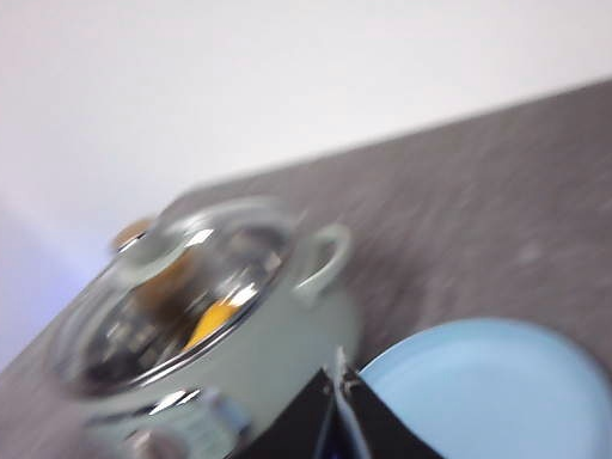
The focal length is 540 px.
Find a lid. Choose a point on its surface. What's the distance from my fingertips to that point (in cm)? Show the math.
Where the fingertips would meet: pixel (336, 379), depth ≈ 13.4 cm
Lid: pixel (182, 283), depth ≈ 55.1 cm
Ahead = object depth - fingertip depth = 55.1 - 13.4 = 41.7 cm
Right of the fingertips ≈ -15.8 cm
Down from the fingertips ≈ -1.7 cm
Distance = √(ahead² + right² + down²) = √(41.7² + (-15.8)² + (-1.7)²) = 44.6 cm
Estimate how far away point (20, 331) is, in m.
1.317
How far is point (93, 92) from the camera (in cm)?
100.5
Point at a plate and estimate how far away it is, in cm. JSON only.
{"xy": [501, 396], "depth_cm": 38.2}
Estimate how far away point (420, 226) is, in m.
0.606
